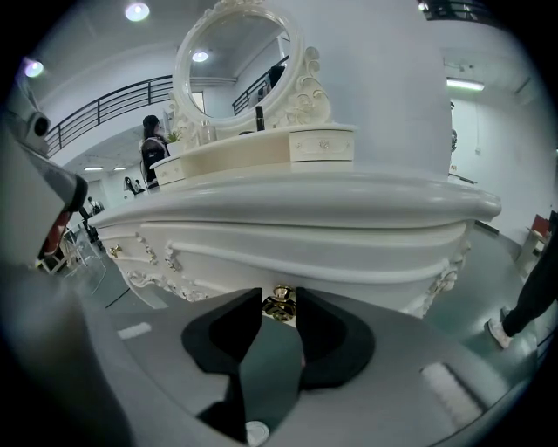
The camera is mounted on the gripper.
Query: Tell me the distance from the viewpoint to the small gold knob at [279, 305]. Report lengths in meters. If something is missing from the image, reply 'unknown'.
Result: 0.096
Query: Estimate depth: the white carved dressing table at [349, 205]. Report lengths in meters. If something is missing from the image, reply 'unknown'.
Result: 0.063
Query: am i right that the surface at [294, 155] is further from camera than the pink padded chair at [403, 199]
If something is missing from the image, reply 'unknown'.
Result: unknown
